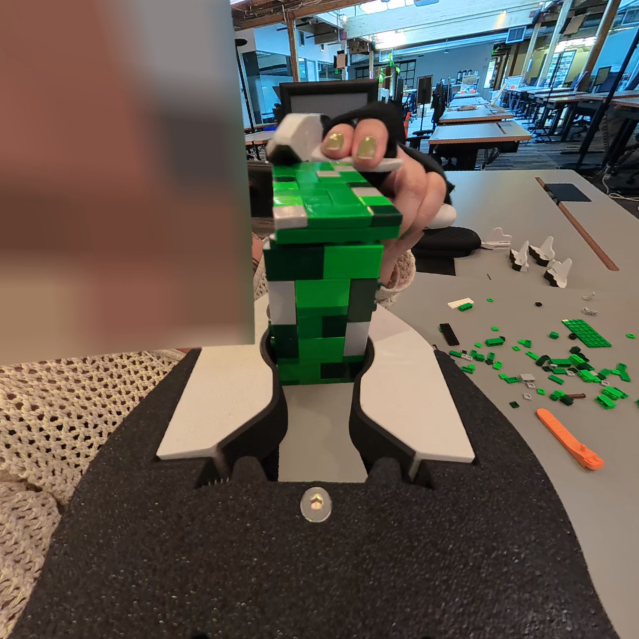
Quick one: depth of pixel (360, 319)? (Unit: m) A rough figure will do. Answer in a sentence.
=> From where the picture was taken, pixel (360, 319) is about 0.09m away.
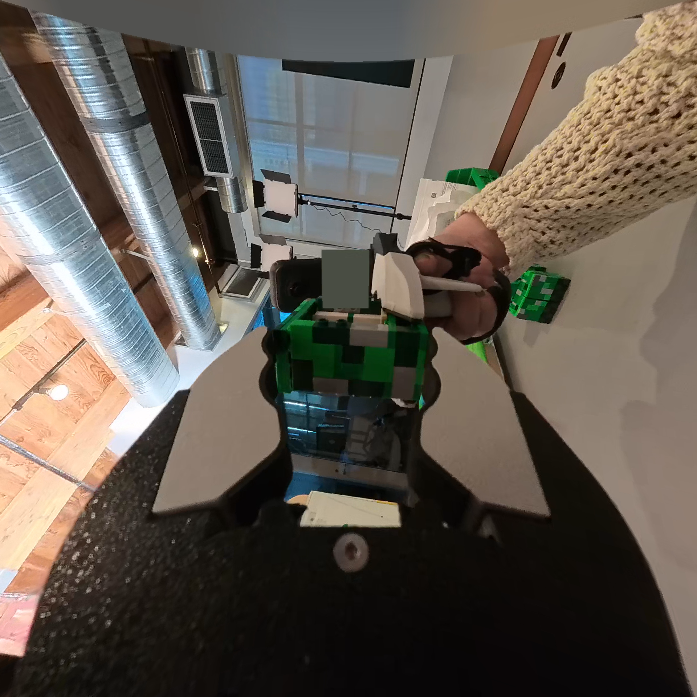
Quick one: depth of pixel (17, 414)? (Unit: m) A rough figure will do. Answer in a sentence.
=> From where the picture was taken, pixel (17, 414) is about 2.21m away.
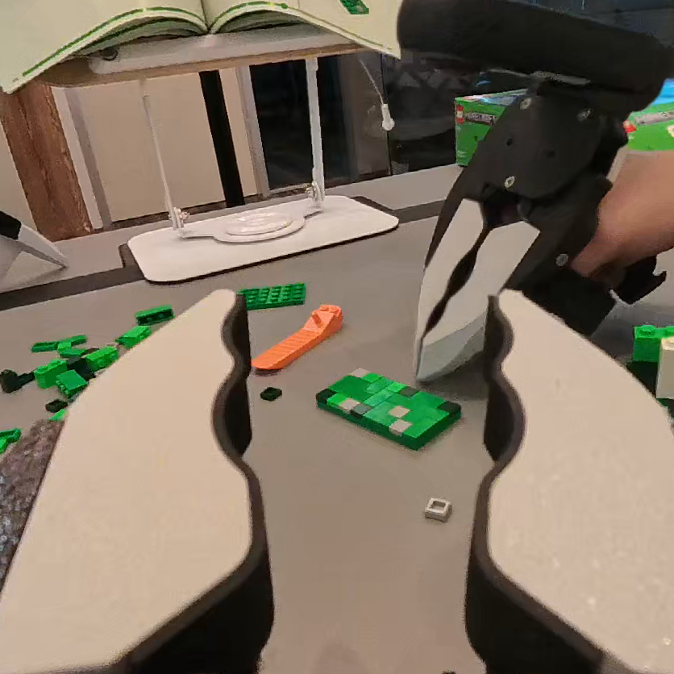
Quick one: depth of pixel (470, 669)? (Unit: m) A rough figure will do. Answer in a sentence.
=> From where the picture was taken, pixel (470, 669) is about 0.18m away.
